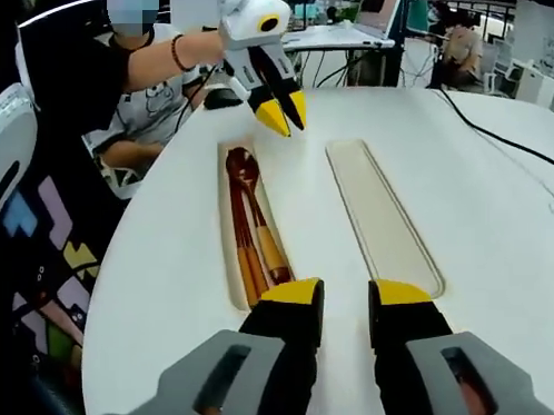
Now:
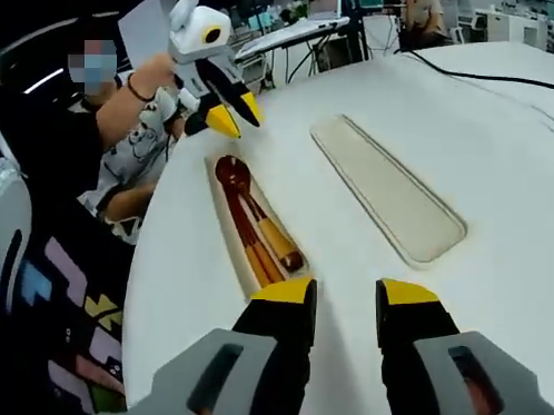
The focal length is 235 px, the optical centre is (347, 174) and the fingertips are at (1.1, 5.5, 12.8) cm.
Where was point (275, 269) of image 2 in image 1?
[262, 279]
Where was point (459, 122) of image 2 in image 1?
[469, 182]
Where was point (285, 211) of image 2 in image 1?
[284, 224]
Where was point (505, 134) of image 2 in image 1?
[507, 205]
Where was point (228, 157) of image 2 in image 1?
[242, 150]
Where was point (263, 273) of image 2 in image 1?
[250, 279]
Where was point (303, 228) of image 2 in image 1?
[296, 245]
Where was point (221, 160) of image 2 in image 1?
[235, 151]
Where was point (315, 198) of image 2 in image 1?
[315, 219]
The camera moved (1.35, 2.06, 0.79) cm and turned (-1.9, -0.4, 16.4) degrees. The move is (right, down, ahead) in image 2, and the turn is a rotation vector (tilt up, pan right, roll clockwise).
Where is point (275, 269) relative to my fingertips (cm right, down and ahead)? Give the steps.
Match in image 1: (262, 279)
Lens distortion: noticeable, but triangulation still works here
Without the rotation = (262, 279) rotated by (1.9, 0.4, -16.4) degrees = (297, 289)
Disparity in x = 297 - 275 = 22 px
Pixels from centre = 297 - 347 = -50 px
Depth = (focal length * move right - pixels from centre * move ahead) / disparity = (235 * 1.35 - (-50) * 0.79) / 22 = (317.25 - (-39.5)) / 22 = 356.75 / 22 = 16.2 cm
Right of the camera: about -5.5 cm
Down from the camera: about 7.2 cm
Offset = (right, down, depth) - fingertips = (-5.5, 7.2, 16.2) - (1.1, 5.5, 12.8) = (-6.6, 1.7, 3.4) cm
If I closed now, would that point be between the fingertips? no
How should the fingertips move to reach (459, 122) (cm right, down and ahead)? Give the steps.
Match in image 1: (469, 182)
Lens distortion: too large to triangulate
Depth by eye: about 26.6 cm
Right of the camera: about 14.1 cm
Down from the camera: about -6.5 cm
Offset = (right, down, depth) - fingertips = (14.1, -6.5, 26.6) - (1.1, 5.5, 12.8) = (13.0, -12.0, 13.8) cm
If I closed now, would that point be between the fingertips? no
